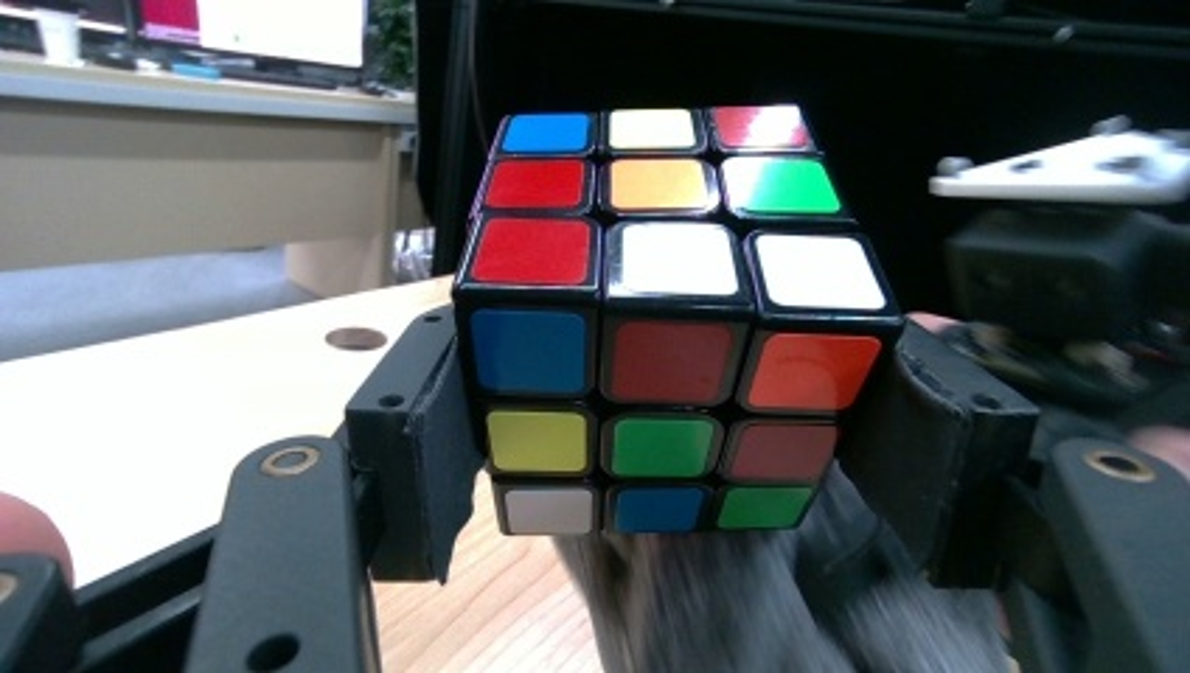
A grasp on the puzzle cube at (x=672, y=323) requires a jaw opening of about 6 cm.
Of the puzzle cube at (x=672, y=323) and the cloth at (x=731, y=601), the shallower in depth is the puzzle cube.
